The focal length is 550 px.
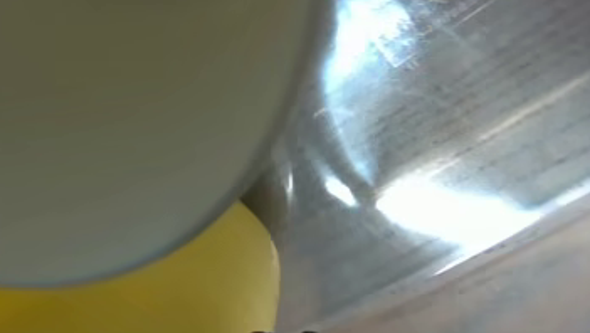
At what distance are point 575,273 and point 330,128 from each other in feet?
0.274

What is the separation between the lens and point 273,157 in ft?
0.475

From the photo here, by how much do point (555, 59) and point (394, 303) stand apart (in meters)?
0.083

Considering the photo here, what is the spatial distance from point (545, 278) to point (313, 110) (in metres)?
0.085

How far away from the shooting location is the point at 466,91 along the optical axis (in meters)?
0.134

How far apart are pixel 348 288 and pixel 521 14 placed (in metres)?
0.089

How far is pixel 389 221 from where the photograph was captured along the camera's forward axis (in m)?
0.153

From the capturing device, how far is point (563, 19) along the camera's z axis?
0.408 feet

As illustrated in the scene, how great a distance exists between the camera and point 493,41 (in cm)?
12.8

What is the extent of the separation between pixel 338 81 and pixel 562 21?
0.052 m

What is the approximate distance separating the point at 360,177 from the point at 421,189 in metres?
0.016

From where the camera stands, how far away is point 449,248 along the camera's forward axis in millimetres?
156

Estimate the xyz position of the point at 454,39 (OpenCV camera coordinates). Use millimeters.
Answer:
(37, -29, 128)

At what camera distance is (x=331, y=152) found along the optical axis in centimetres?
14.3

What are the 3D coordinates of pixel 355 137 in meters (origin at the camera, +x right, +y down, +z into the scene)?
(0.015, -0.008, 0.141)

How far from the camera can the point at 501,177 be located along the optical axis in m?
0.144

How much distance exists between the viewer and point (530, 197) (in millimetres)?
147

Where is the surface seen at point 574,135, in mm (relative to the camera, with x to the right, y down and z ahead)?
(69, -8, 138)

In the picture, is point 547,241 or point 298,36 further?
point 547,241
